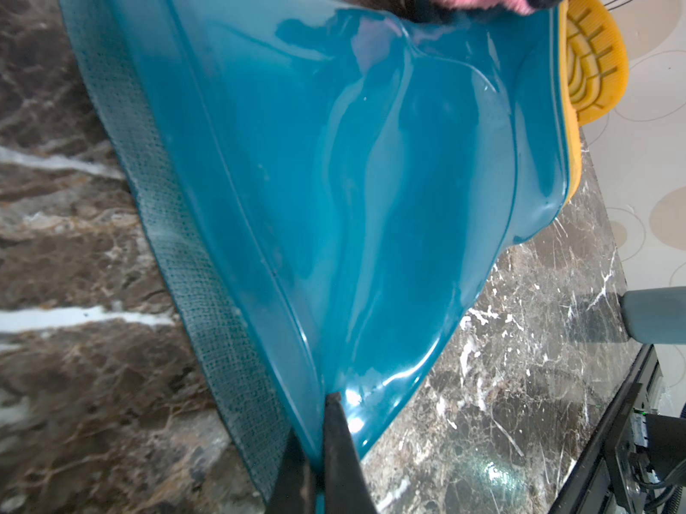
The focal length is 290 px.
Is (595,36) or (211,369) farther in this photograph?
(595,36)

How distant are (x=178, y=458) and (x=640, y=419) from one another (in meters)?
0.488

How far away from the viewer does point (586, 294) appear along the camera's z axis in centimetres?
39.1

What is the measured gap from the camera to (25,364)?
6.6 cm

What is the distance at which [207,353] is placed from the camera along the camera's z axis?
9.3 cm

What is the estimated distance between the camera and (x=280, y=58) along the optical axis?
0.330 feet

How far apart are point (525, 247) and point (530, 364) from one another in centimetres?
10.2

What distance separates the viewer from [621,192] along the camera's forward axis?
610mm

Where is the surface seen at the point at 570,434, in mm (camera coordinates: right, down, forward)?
(199, 147, 276)

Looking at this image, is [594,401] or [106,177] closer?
[106,177]

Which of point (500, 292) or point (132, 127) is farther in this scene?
point (500, 292)

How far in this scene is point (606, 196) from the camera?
0.626 m

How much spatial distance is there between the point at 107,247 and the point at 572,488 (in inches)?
14.17

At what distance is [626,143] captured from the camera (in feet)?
1.970

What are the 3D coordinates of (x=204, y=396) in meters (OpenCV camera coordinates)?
(-0.046, 0.043, 0.091)

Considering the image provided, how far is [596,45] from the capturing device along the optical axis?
0.271 m

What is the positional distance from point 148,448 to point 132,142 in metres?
0.089

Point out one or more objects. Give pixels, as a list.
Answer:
- grey-blue cup (665, 316)
